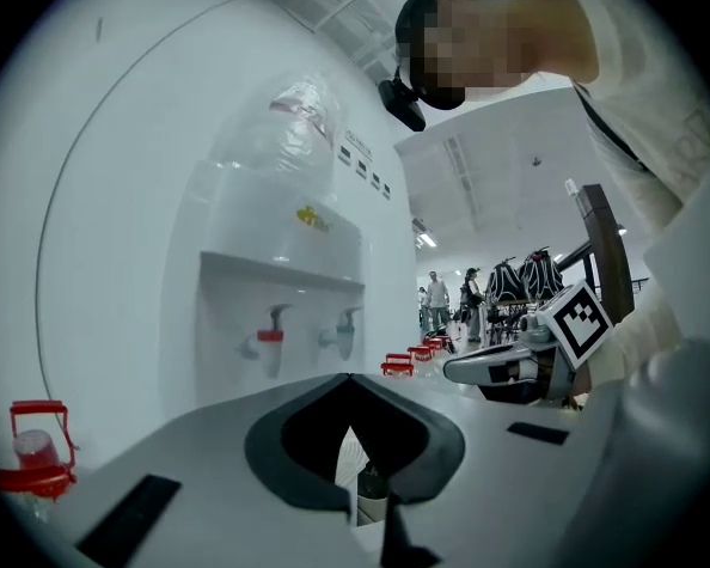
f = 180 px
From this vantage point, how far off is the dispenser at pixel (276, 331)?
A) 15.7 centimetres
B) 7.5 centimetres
A)
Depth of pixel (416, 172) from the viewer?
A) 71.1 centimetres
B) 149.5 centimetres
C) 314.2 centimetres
C)
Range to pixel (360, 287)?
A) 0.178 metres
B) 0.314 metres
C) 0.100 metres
B)
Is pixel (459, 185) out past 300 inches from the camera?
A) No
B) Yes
A)
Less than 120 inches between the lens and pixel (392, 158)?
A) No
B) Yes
B)
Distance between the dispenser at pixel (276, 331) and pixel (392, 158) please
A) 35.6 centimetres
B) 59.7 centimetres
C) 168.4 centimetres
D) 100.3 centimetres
C)
